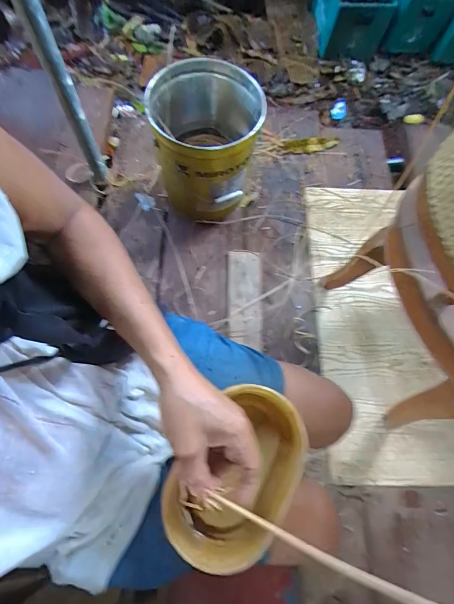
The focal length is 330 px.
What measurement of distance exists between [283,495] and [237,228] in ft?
2.788

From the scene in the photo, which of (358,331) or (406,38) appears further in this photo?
(406,38)

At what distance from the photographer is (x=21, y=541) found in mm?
291

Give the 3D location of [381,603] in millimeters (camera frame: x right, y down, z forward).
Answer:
(363, 712, 767)

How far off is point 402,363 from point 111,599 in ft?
3.062

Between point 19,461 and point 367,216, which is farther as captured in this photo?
point 367,216

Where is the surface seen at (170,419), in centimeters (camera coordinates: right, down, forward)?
(-5.1, 10.6, 29.3)

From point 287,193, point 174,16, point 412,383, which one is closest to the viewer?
point 412,383

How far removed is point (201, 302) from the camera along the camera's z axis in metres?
0.977

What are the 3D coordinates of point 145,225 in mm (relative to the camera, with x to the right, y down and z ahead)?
(-268, -253, 1070)

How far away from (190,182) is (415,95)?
1.521 m

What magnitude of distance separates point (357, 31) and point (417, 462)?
6.508 feet

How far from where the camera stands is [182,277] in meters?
1.005

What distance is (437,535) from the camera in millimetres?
797

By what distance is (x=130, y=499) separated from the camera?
39.5cm

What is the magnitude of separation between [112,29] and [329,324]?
1.876 metres

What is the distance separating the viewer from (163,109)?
94.0 centimetres

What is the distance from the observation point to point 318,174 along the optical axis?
117.3 cm

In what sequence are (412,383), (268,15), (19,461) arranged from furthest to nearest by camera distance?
(268,15), (412,383), (19,461)

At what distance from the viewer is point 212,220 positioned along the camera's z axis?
3.437ft

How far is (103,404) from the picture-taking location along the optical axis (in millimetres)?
364

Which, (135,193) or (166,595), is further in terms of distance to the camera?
(135,193)

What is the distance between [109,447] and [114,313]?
0.168 meters
